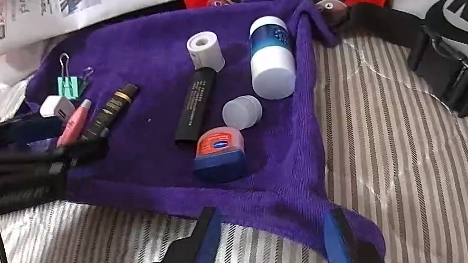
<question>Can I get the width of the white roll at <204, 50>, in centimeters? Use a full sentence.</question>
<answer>The physical width of the white roll at <204, 50> comes out to 2.7 cm.</answer>
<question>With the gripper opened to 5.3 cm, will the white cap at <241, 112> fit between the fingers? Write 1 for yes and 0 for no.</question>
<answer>1</answer>
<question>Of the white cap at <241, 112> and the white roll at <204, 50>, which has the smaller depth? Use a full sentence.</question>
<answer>Between the white roll at <204, 50> and the white cap at <241, 112>, the nearer to the camera turns out to be the white cap.</answer>
